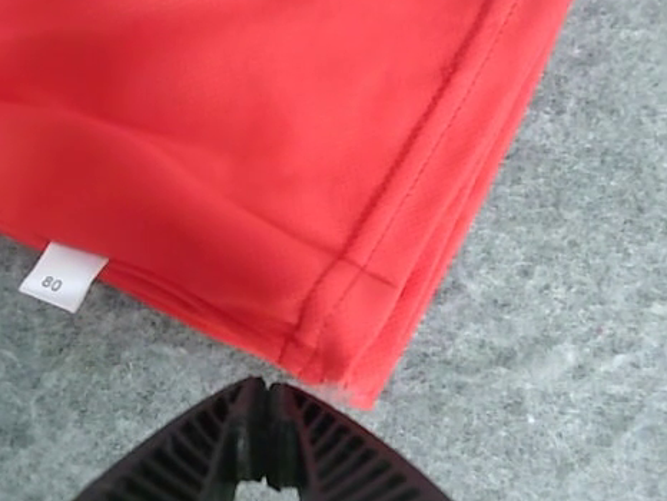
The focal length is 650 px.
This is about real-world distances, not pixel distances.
[request] how far the spot at 90,435 from the spot at 65,143
Use a full sentence.
[reply] The real-world distance between the spot at 90,435 and the spot at 65,143 is approximately 80 mm.
[request] distance from the spot at 465,451 to the spot at 533,56? Use a full sentence.
[reply] Between the spot at 465,451 and the spot at 533,56, the distance is 110 mm.
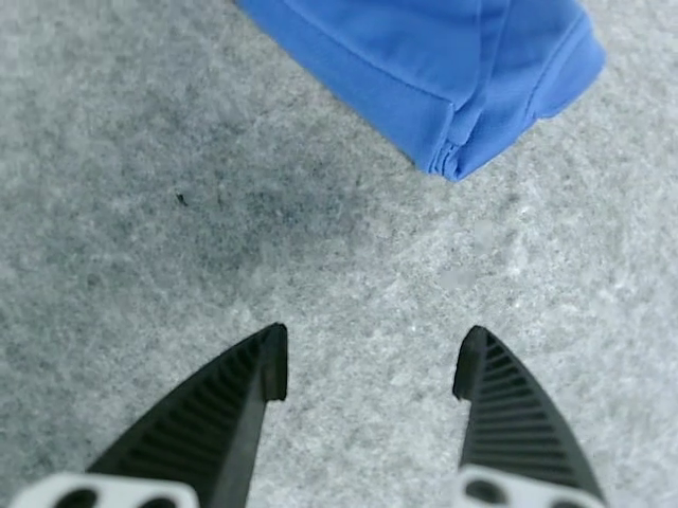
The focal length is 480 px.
[request] how far the spot at 505,355 from the spot at 163,298
Use a full sentence.
[reply] The real-world distance between the spot at 505,355 and the spot at 163,298 is approximately 114 mm.
[request] distance from the spot at 82,328 to the spot at 128,123? Use a full sentence.
[reply] Between the spot at 82,328 and the spot at 128,123, the distance is 73 mm.
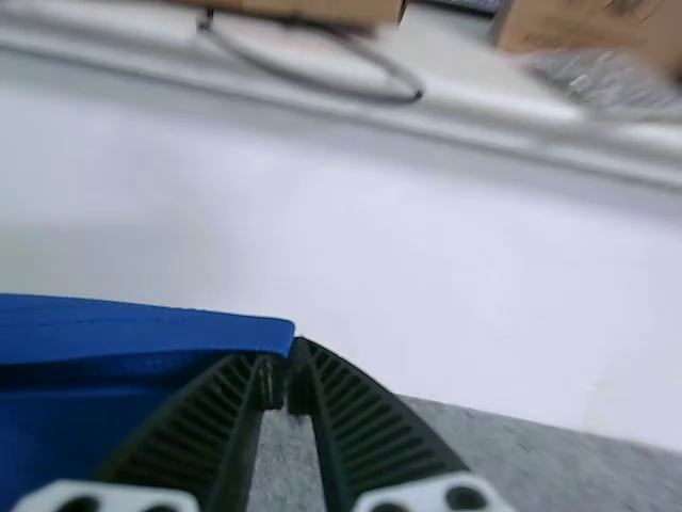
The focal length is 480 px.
[request] how far the spot at 651,452 from the spot at 260,256
Use a full sentence.
[reply] The real-world distance between the spot at 651,452 and the spot at 260,256 is approximately 353 mm.
[request] distance from the spot at 485,224 to the spot at 523,457? Use a full sentence.
[reply] Between the spot at 485,224 and the spot at 523,457, the distance is 183 mm.
